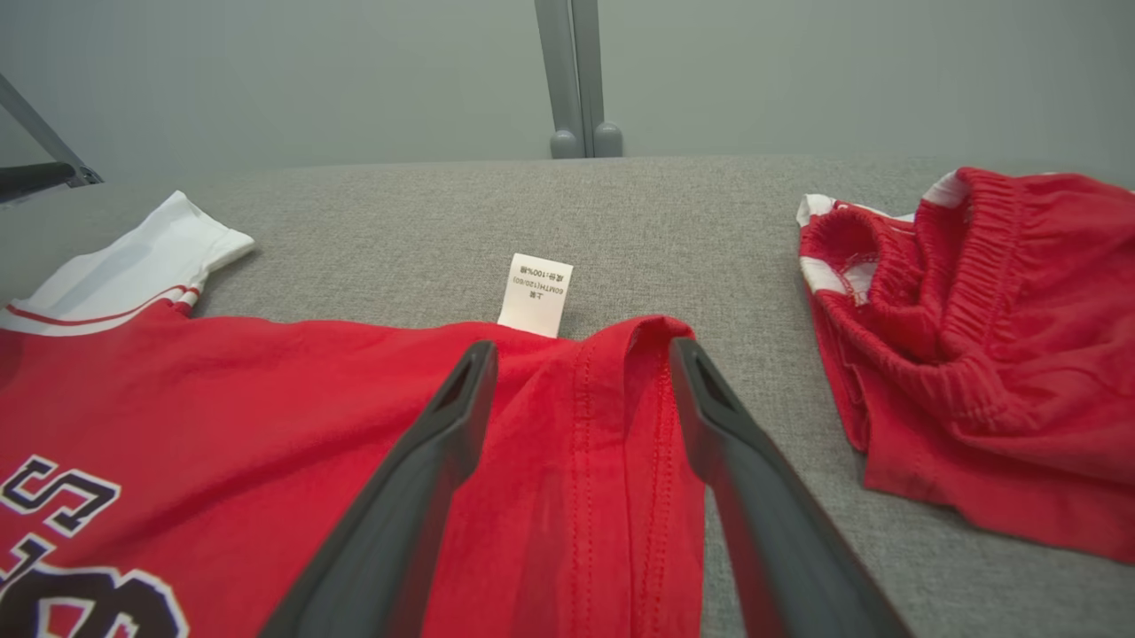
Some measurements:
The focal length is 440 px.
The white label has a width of 1 inch.
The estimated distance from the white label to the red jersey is 4 inches.
